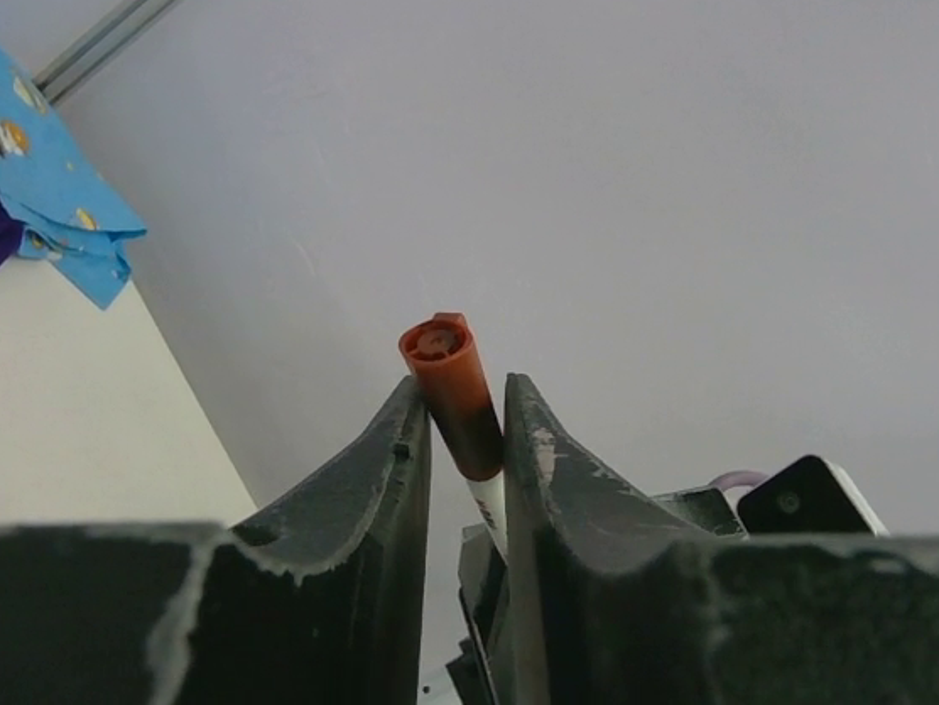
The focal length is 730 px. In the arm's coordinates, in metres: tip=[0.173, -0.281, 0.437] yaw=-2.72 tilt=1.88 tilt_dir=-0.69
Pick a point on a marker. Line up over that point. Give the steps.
Marker: at (436, 342)
Spot straight below the gripper: left of the image
Gap right in the image ~ -0.018 m, ignoring height (the point only appears right of the landing spot because of the viewpoint)
Gap up in the image ~ -0.017 m
Image right, in the arm's axes = (cos(yaw), sin(yaw)) = (cos(-2.72), sin(-2.72)) = (-0.912, -0.409)
Image up, in the arm's axes = (-sin(yaw), cos(yaw)) = (0.409, -0.912)
Move = gap right * image right + gap up * image up = -0.018 * (-0.912, -0.409) + (-0.017) * (0.409, -0.912) = (0.009, 0.023) m
New position = tip + move = (0.173, -0.281) + (0.009, 0.023) = (0.182, -0.258) m
Length of the move = sqrt(0.009**2 + 0.023**2) = 0.025 m
Lined up before moving (within 0.02 m)? 0.025 >= 0.02, so no
